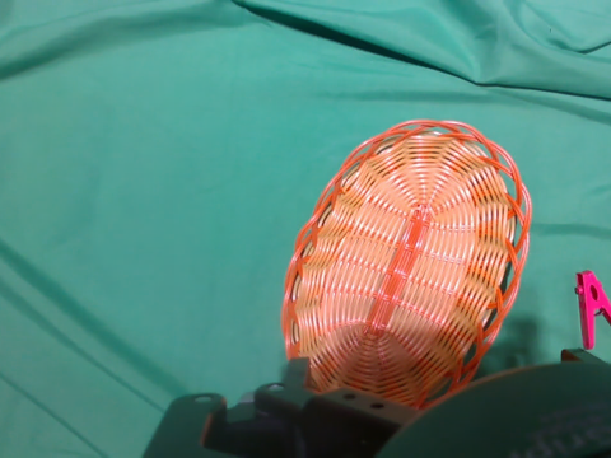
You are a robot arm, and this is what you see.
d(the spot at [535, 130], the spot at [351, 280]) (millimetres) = 173
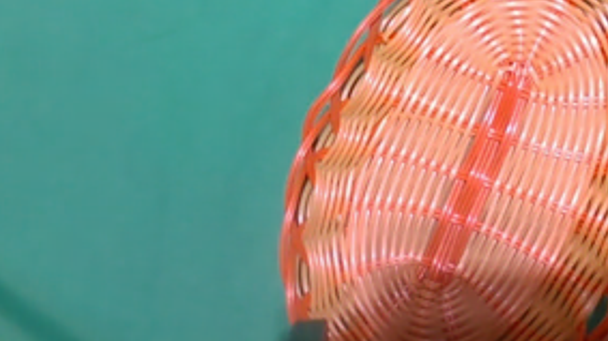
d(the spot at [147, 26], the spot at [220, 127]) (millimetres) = 55
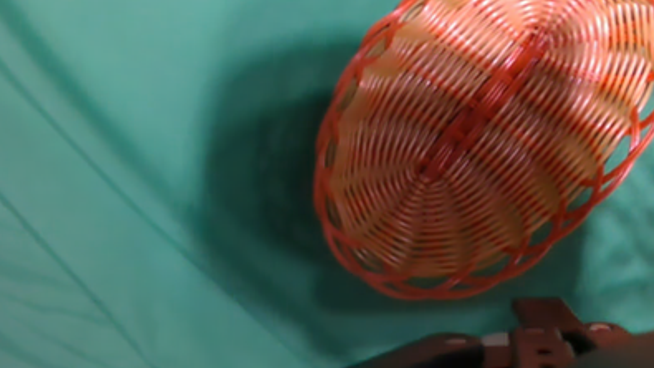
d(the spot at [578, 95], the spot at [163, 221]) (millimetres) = 239
